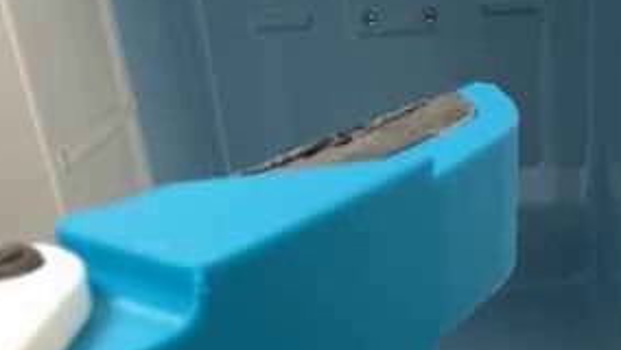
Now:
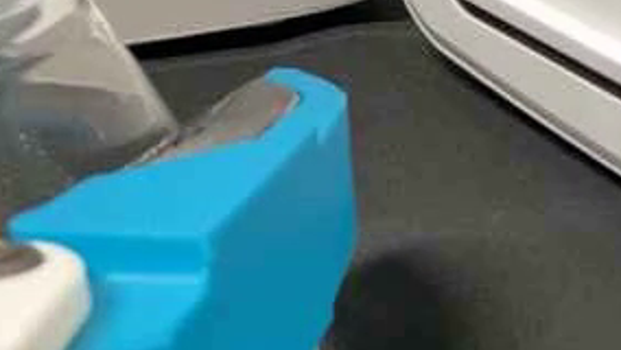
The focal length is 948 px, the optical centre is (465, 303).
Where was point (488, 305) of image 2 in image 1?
out of view
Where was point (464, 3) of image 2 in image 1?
out of view
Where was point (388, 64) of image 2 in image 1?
out of view
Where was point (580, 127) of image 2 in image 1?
out of view
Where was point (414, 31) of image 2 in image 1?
out of view
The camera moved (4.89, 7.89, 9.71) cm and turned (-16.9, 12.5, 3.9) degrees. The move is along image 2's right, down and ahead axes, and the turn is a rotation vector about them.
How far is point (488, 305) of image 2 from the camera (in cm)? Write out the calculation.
In image 1: out of view, so can't triangulate
Depth by eye ≈ 22.8 cm
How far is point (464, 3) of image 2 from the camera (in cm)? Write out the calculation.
In image 1: out of view, so can't triangulate
Depth by eye ≈ 27.1 cm
